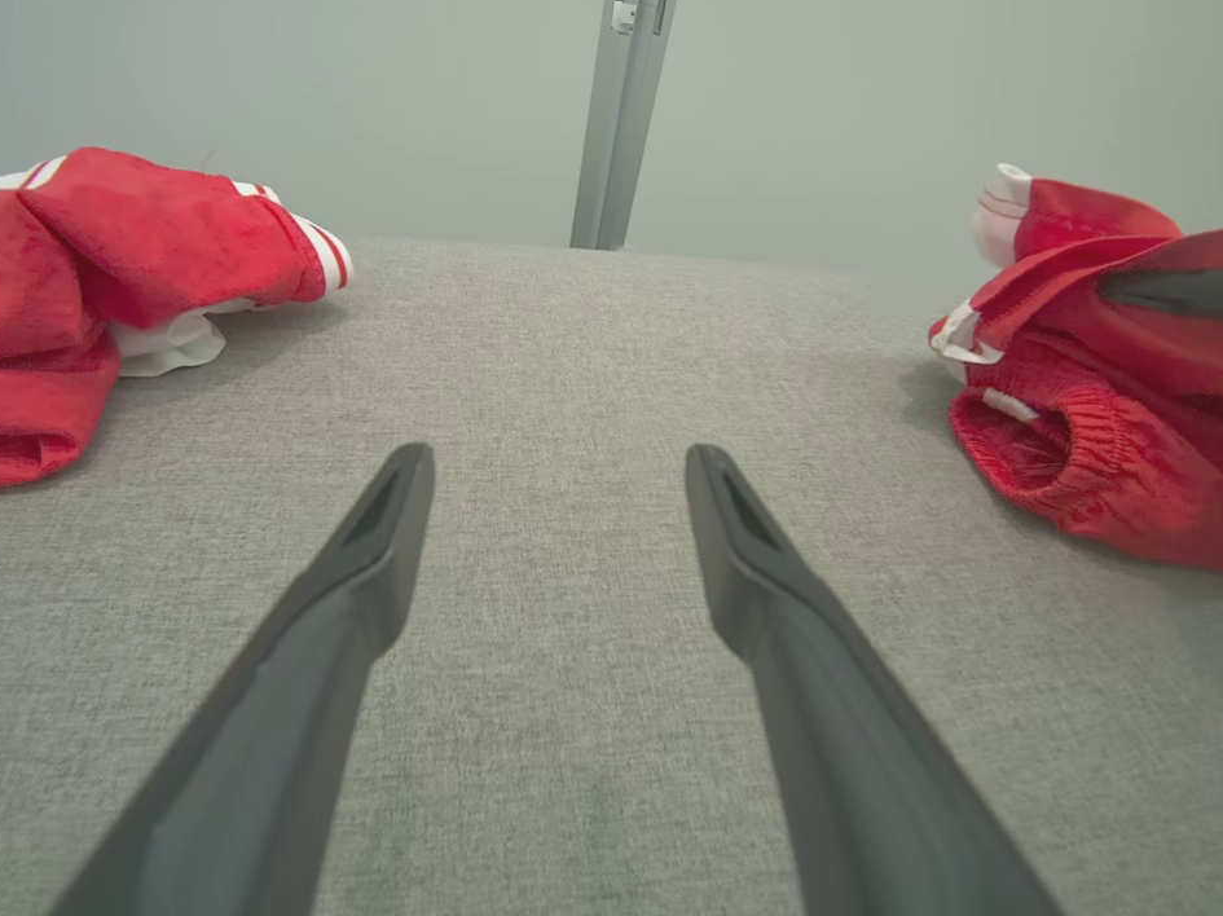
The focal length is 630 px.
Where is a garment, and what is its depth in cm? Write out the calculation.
Location: (1135, 426)
Opposite edges: (1126, 553), (1191, 234)
Size in the image = sqrt((1191 - 1126)^2 + (553 - 234)^2) = 326 px
True size ≈ 11.1 cm
Depth = focal length * true size / size in the image = 630 * 11.1 / 326 = 21.5 cm
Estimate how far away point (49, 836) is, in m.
0.13
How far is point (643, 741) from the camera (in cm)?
15.8
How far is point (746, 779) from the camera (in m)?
0.15
